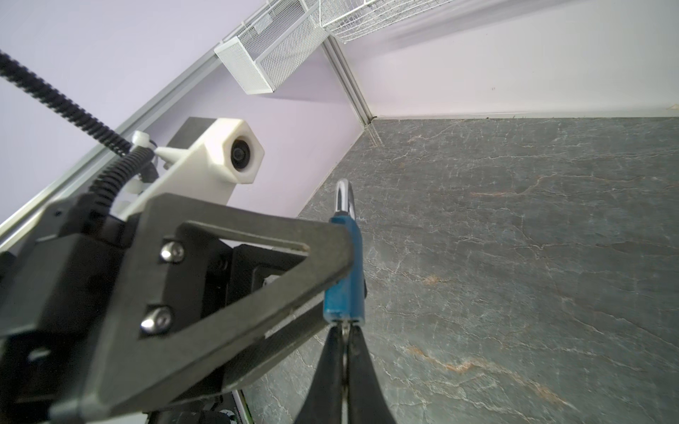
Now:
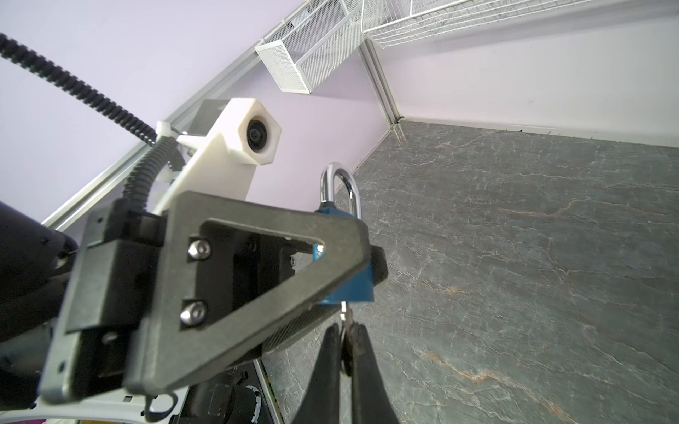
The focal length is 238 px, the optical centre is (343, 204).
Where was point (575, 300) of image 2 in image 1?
[552, 274]
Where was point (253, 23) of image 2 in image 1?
[211, 25]
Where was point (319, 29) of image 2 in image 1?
[281, 31]
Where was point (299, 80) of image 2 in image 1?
[261, 78]
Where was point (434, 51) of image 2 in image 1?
[398, 47]
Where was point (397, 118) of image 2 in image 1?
[369, 118]
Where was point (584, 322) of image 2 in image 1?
[562, 295]
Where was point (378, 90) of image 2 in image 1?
[348, 91]
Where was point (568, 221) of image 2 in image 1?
[538, 197]
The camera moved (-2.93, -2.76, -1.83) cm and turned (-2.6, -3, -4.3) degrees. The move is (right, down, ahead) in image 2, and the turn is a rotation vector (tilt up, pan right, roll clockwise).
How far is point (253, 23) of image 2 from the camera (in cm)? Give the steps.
Same point in image 1: (211, 25)
Lens distortion: small, but non-square pixels can throw off triangulation
Depth ≈ 52.9 cm
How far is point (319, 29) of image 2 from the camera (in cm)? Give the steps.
Same point in image 1: (281, 31)
Lens distortion: small, but non-square pixels can throw off triangulation
Depth ≈ 58.1 cm
